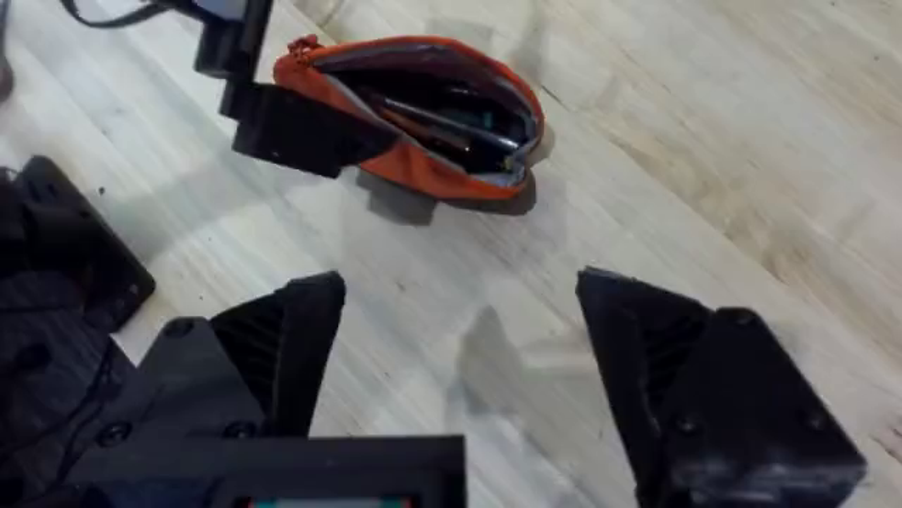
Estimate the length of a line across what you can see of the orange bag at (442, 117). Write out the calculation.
Actual size ≈ 21.1 cm
Edges: (279, 58), (532, 150)
Apparent size = √((532 − 279)² + (150 − 58)²) = 269 px
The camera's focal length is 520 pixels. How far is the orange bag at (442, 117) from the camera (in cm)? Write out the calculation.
Depth = focal length × actual size / apparent size = 520 × 21.1 / 269 = 40.8 cm
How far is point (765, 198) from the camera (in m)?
0.400
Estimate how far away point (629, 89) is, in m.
0.429
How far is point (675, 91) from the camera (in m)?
0.422
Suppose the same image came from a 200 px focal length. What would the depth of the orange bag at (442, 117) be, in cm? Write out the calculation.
Depth = focal length × actual size / apparent size = 200 × 21.1 / 269 = 15.7 cm
